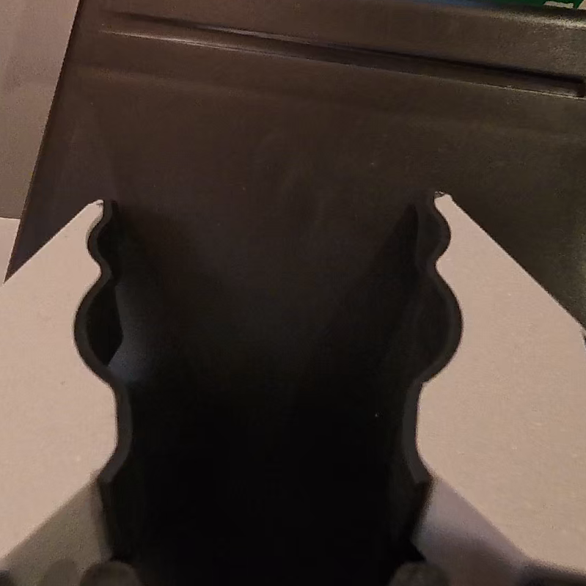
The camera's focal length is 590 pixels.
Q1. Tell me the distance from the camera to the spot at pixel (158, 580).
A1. approx. 13.6 cm

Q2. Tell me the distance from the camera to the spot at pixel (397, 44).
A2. approx. 15.9 cm

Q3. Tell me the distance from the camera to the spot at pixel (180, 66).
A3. approx. 15.7 cm

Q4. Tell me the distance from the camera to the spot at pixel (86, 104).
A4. approx. 15.5 cm

